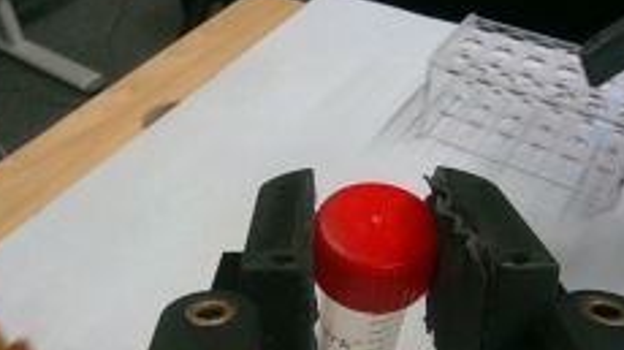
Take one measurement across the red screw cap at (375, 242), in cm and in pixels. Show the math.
Actual size ≈ 2.2 cm
Endpoints: (375, 183), (375, 313)
Apparent size = 313 − 183 = 130 px
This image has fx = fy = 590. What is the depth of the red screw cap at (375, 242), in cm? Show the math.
Distance = focal length × actual size ÷ apparent size = 590 × 2.2 ÷ 130 = 10.0 cm
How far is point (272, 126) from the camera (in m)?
0.490
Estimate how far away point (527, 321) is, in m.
0.075
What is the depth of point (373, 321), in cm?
9.7
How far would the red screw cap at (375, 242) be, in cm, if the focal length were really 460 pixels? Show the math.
Distance = focal length × actual size ÷ apparent size = 460 × 2.2 ÷ 130 = 7.8 cm
